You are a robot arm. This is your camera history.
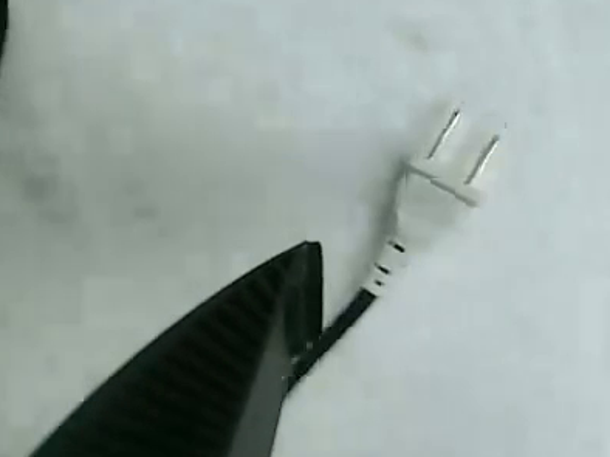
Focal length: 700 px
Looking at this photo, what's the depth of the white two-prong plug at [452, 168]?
19.1 cm

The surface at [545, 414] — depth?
19.5 cm

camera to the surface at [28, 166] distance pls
20.8 cm

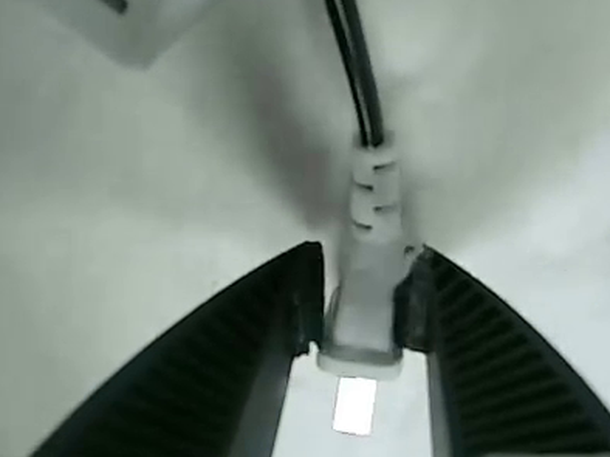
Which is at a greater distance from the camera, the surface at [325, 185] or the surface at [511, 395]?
the surface at [325, 185]

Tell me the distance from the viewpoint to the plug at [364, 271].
11.9 cm

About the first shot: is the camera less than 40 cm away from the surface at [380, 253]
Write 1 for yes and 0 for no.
1

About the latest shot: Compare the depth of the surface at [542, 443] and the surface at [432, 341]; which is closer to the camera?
the surface at [542, 443]

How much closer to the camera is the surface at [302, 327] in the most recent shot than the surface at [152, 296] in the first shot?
8.5 cm

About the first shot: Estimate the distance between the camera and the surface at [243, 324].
11.3 cm

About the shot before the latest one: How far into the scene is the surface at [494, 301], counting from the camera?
19.4 cm

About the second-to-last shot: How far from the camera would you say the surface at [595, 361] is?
19.2 cm

